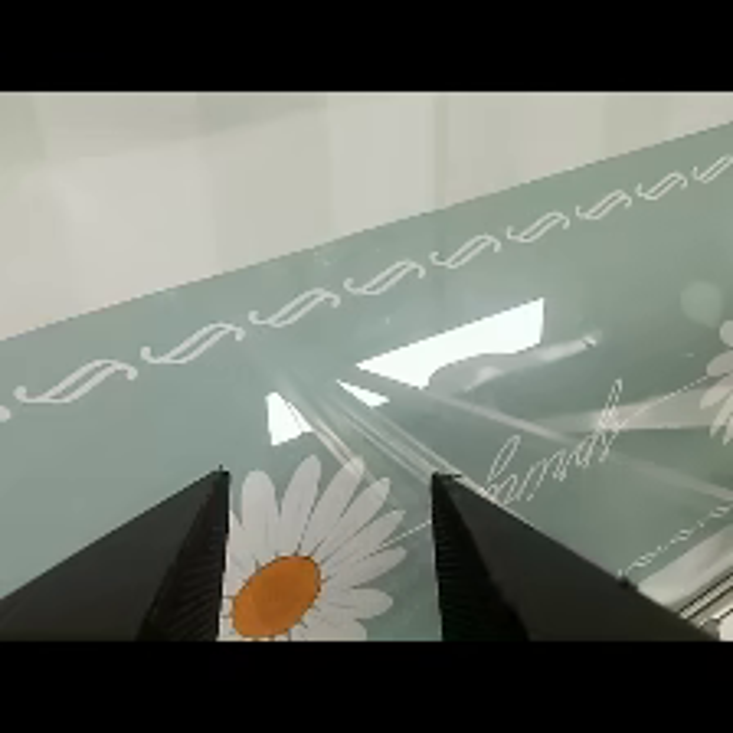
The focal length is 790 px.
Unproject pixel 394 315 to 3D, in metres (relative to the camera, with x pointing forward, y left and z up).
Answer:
(0.264, -0.018, 0.021)

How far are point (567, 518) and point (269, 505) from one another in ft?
0.582

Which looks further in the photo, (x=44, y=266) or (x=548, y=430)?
(x=548, y=430)

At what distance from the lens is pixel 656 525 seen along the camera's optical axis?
0.437 meters

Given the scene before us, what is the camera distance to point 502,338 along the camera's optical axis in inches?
11.79

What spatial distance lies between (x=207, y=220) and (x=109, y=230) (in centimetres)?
2.7

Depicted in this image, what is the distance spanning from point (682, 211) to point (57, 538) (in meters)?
0.274

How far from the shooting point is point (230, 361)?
0.235m

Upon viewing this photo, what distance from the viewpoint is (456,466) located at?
0.316 metres

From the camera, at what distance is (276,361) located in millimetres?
244

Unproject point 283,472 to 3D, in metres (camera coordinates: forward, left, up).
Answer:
(0.265, 0.020, -0.032)

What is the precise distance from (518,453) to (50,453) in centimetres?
19.7

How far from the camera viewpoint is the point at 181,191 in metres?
0.205

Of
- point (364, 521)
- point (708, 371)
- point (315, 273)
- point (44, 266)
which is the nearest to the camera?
point (44, 266)

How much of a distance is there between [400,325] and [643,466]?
0.653 feet

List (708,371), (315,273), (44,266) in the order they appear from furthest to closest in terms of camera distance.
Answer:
(708,371) → (315,273) → (44,266)

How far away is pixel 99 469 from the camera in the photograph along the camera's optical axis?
0.225 m

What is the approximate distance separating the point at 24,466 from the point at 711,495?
395mm

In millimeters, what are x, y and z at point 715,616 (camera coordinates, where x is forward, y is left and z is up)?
(515, -244, -156)

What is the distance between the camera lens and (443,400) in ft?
0.969

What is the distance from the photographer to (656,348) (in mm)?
363

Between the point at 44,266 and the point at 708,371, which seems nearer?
the point at 44,266

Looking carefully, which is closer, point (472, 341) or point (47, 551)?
point (47, 551)
